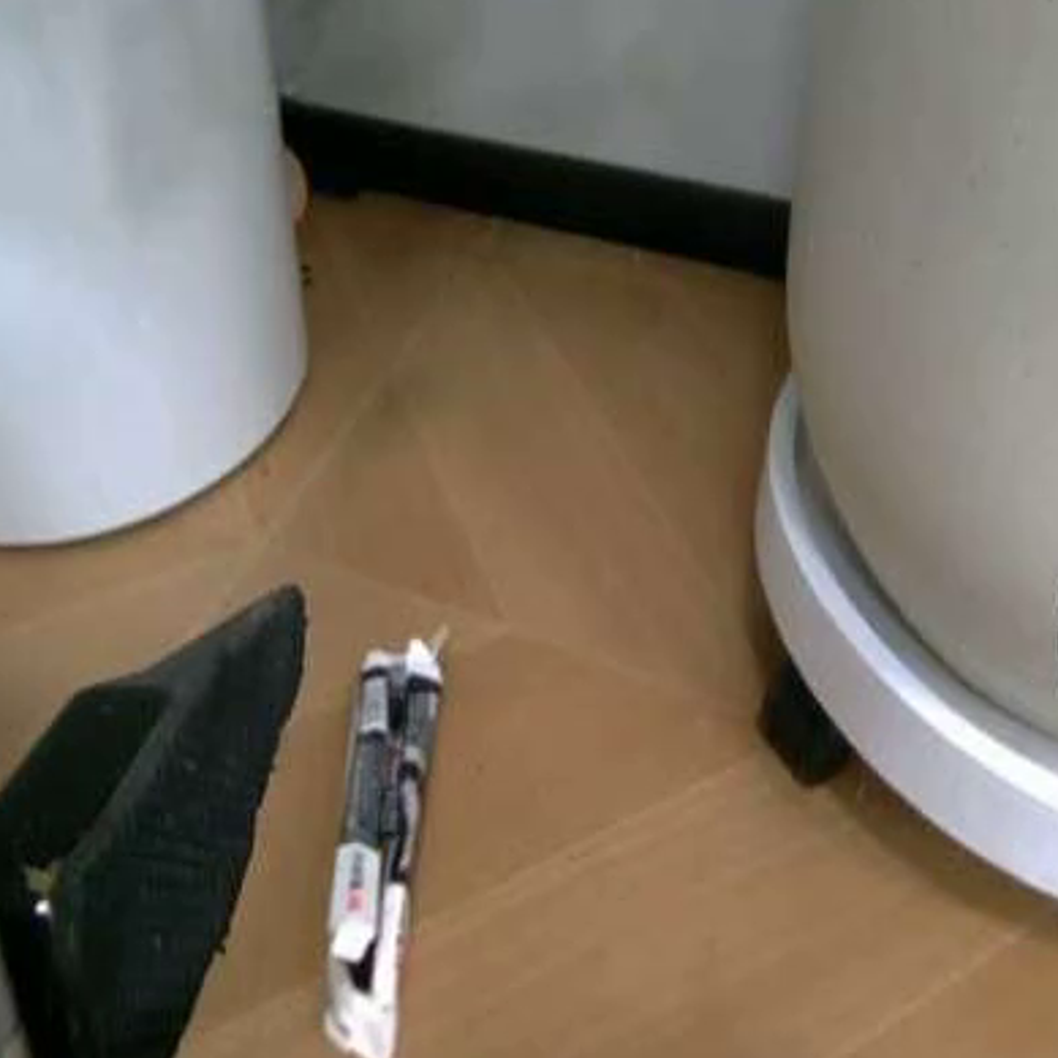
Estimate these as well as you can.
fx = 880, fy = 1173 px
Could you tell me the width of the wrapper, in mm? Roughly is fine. 40mm
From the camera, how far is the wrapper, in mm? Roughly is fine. 465mm
